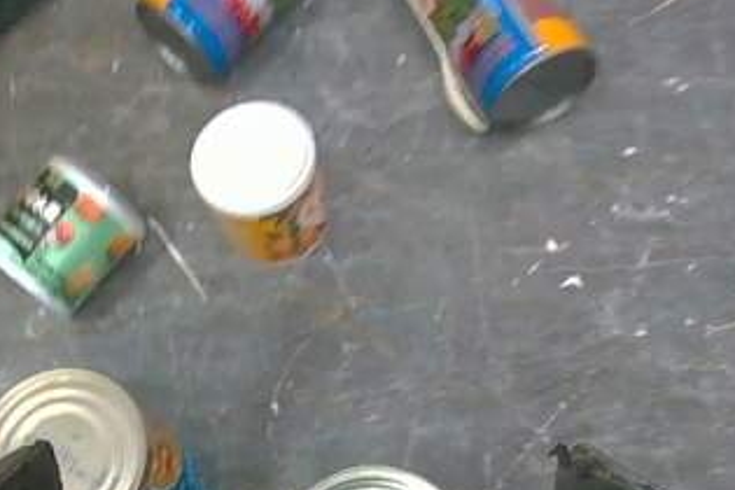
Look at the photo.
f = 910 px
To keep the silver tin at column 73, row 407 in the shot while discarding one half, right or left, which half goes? right
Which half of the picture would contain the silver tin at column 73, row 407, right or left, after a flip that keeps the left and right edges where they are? left
